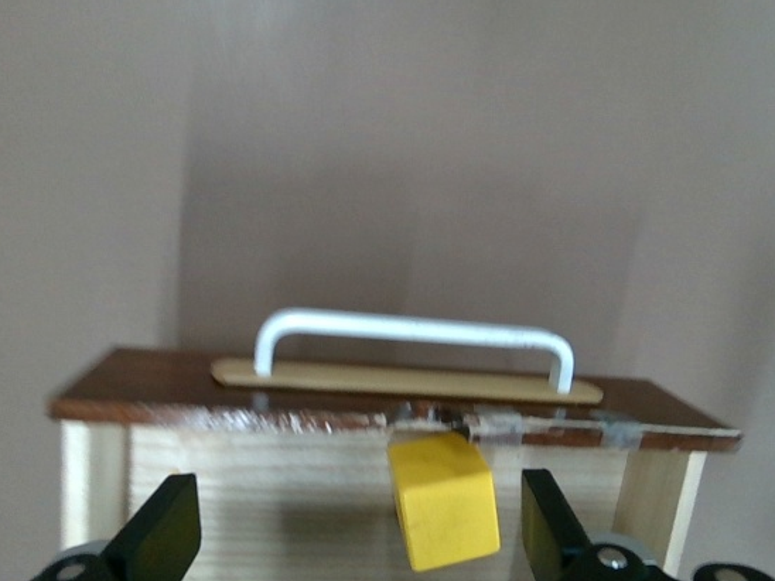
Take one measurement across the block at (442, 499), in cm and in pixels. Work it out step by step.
Real span ~ 4.8 cm
Endpoints: (396, 508), (494, 490)
Span in the image = sqrt((494 - 396)**2 + (508 - 490)**2) = 100 px
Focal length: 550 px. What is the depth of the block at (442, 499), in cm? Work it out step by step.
Distance = focal length * real span / span in the image = 550 * 4.8 / 100 = 26.4 cm
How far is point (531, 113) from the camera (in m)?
0.400
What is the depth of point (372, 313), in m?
0.417
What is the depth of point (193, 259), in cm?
38.5
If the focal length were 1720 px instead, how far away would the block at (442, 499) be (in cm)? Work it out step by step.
Distance = focal length * real span / span in the image = 1720 * 4.8 / 100 = 82.6 cm
